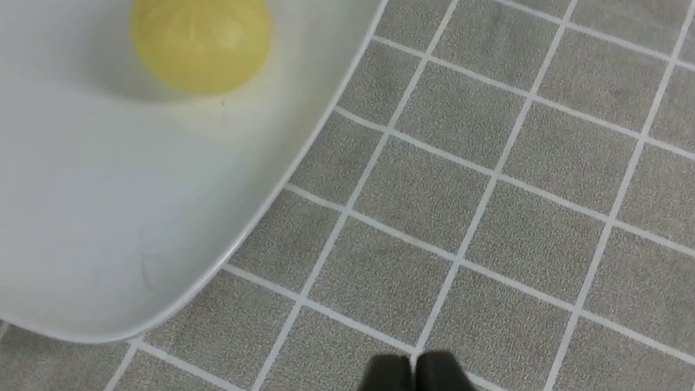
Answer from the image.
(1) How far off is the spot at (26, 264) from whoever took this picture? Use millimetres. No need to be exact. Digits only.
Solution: 298
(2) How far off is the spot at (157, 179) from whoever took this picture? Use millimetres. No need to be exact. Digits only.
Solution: 309
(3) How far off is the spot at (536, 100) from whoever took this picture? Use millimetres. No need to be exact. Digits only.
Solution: 317
